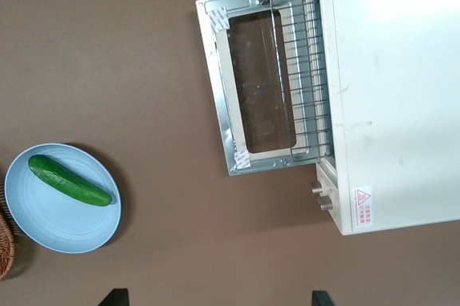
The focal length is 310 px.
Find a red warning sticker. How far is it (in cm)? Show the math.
Position in the image: (363, 194)
Opposite edges: (362, 187), (363, 226)
Span in the image = √((363 - 362)² + (226 - 187)²) = 39 px
Real span ≈ 5.2 cm
Depth = focal length × real span / span in the image = 310 × 5.2 / 39 = 41.3 cm
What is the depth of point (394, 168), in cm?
37.3
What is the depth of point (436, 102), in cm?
34.8
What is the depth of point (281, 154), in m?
0.550
